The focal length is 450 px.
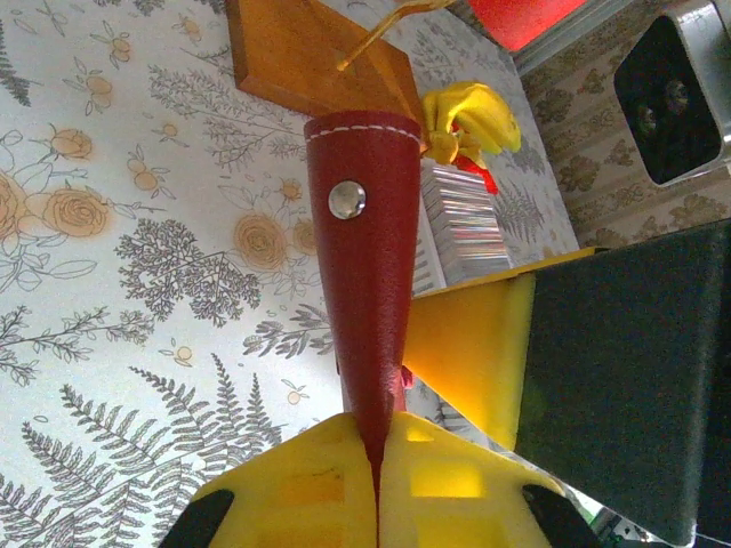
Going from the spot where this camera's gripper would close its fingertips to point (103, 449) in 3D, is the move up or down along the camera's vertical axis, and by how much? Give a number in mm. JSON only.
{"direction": "down", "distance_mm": 46}

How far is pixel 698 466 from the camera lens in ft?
0.259

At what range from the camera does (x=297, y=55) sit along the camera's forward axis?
359 mm

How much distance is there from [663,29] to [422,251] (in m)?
0.261

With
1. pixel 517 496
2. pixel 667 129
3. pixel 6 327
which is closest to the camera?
pixel 517 496

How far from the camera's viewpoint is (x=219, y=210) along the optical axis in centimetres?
28.4

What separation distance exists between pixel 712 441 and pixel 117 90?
311 mm

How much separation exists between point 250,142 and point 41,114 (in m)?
0.125

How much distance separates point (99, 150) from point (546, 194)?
2.074 feet

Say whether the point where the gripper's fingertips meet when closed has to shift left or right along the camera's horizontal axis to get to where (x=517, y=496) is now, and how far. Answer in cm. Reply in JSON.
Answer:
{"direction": "right", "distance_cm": 1.9}

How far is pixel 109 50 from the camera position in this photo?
0.871 feet

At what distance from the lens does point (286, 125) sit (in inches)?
13.77

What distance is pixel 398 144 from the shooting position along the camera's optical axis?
0.078 metres

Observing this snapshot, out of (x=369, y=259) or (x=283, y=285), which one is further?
(x=283, y=285)

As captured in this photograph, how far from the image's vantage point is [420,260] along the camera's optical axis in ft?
1.237

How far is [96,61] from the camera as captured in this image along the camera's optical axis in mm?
258

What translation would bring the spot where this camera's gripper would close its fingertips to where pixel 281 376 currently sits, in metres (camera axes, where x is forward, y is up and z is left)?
(0.183, -0.029, 0.056)

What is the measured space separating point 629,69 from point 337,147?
11.9 cm

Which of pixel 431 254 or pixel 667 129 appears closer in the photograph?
pixel 667 129

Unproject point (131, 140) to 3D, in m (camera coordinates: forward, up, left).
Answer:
(0.258, 0.078, 0.139)

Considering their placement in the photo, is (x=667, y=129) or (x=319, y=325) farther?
(x=319, y=325)

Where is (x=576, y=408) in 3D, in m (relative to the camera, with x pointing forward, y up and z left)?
(0.084, -0.025, -0.039)

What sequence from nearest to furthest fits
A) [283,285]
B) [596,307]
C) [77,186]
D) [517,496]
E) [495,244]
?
[517,496] < [596,307] < [77,186] < [283,285] < [495,244]

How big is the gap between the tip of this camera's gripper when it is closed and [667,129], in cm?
12.5

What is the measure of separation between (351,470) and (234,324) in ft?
0.697

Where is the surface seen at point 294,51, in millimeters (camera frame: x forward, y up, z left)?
(358, 180, 61)

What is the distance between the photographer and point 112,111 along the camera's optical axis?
0.837ft
